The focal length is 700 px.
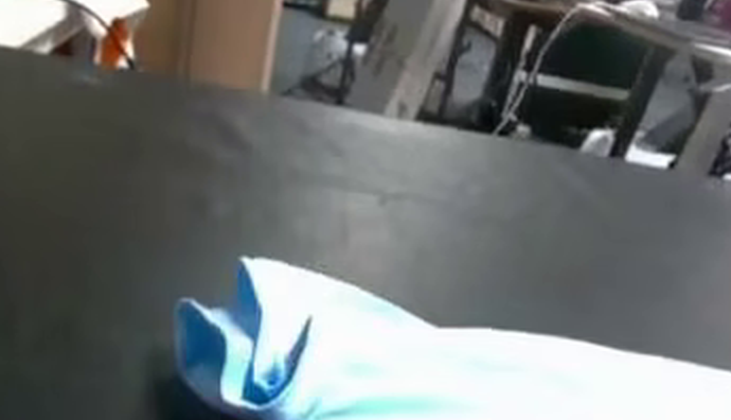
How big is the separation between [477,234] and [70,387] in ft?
0.75

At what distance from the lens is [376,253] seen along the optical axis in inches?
13.09

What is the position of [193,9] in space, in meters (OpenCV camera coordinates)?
(-0.436, -0.502, 1.758)

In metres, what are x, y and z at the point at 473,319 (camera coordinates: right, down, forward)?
(0.045, 0.047, 0.304)

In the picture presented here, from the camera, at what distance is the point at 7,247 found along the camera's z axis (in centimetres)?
26.7

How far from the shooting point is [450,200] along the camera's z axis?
1.328ft

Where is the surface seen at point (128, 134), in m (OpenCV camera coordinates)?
(-0.135, -0.043, 0.387)

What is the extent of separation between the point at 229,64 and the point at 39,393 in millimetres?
1443

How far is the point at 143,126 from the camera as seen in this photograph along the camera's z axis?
0.40 meters

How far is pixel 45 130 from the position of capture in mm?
369

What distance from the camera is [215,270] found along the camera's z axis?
288mm

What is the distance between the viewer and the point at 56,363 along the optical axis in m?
0.22

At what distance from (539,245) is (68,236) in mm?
237

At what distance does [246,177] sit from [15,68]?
191mm

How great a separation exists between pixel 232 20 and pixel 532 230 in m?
1.29

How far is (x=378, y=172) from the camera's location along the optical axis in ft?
1.36

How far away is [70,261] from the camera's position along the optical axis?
269 millimetres

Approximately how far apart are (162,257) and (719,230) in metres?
0.34
